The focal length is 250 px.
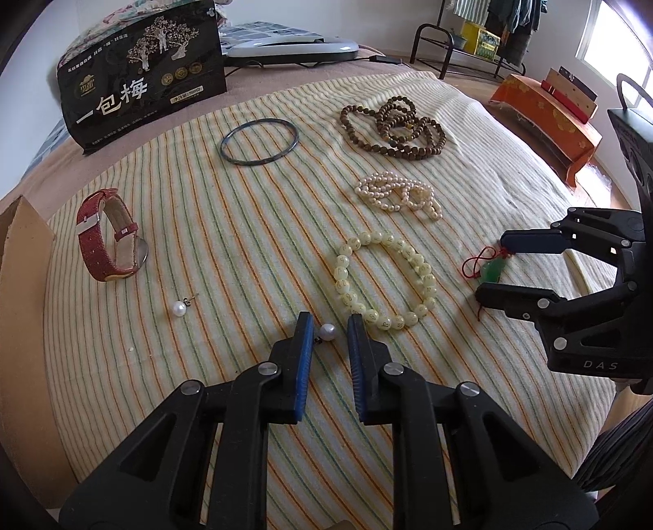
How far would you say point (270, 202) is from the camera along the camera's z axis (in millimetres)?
160

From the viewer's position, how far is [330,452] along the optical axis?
0.299ft

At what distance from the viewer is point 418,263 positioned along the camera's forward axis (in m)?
0.144

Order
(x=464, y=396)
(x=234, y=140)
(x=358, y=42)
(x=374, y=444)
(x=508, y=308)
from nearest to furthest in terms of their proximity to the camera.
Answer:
(x=464, y=396) < (x=374, y=444) < (x=508, y=308) < (x=234, y=140) < (x=358, y=42)

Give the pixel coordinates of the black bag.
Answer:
(139,78)

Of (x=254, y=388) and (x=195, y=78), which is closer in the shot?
(x=254, y=388)

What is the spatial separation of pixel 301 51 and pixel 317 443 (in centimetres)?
44.9

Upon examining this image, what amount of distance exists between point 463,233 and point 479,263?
0.025 metres

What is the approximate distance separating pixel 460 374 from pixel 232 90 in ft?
1.269

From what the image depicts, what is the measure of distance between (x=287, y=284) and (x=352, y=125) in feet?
0.548

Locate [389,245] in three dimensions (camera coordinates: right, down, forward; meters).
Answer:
(0.037, -0.007, 0.151)

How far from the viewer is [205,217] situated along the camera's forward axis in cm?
15.2

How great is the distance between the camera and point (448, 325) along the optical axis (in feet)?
0.417

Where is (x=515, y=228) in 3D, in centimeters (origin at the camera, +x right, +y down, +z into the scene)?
(15.9, -2.4, 16.9)

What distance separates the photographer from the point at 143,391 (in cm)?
9.4

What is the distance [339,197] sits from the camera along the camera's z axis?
6.55 inches

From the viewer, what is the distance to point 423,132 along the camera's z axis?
0.731ft

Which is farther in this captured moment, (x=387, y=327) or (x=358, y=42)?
(x=358, y=42)

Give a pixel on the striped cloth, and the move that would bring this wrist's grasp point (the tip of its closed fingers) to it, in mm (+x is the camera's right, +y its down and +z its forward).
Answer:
(245, 228), offset (-50, -52, 18)
